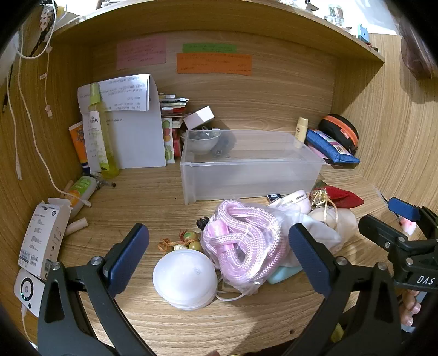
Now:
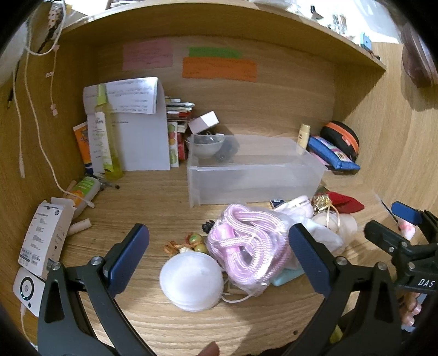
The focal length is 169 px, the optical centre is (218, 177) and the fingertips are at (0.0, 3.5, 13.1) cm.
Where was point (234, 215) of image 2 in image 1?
[228, 211]
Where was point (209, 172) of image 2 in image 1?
[204, 167]
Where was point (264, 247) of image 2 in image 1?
[257, 245]
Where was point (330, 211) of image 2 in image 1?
[327, 206]
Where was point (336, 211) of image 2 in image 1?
[334, 206]
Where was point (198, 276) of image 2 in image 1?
[192, 274]
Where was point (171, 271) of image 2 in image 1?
[164, 269]
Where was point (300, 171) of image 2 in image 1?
[298, 165]
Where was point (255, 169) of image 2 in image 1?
[252, 164]
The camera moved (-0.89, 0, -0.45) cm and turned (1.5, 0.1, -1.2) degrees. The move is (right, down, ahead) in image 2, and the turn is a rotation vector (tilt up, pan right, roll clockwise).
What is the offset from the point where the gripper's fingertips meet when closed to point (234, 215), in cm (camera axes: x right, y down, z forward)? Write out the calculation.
In image 1: (228, 211)
Lens distortion: small
With the camera's turn undone = (228, 211) rotated by (-1.5, -0.1, 1.2) degrees = (227, 216)
Disparity in x = 227 - 234 = -7 px, too small to triangulate
Depth ≈ 20.4 cm
Right of the camera = (x - centre x) · depth / focal length = (234 - 218) · 20.4 / 169 = 1.9 cm
Down from the camera = (y - centre y) · depth / focal length = (215 - 177) · 20.4 / 169 = 4.6 cm
Offset = (right, down, depth) - fingertips = (1.9, 4.6, 20.4) - (0.0, 3.5, 13.1) = (1.9, 1.1, 7.3) cm
Between the fingers? no
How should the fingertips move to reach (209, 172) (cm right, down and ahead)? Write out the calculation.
In image 1: (204, 167)
Lens distortion: small
With the camera's turn undone = (204, 167) rotated by (-1.5, -0.1, 1.2) degrees = (204, 171)
Disparity in x = 204 - 209 = -5 px, too small to triangulate
Depth ≈ 24.9 cm
Right of the camera = (x - centre x) · depth / focal length = (209 - 218) · 24.9 / 169 = -1.3 cm
Down from the camera = (y - centre y) · depth / focal length = (172 - 177) · 24.9 / 169 = -0.7 cm
Offset = (right, down, depth) - fingertips = (-1.3, -0.7, 24.9) - (0.0, 3.5, 13.1) = (-1.3, -4.2, 11.8) cm
Between the fingers? no
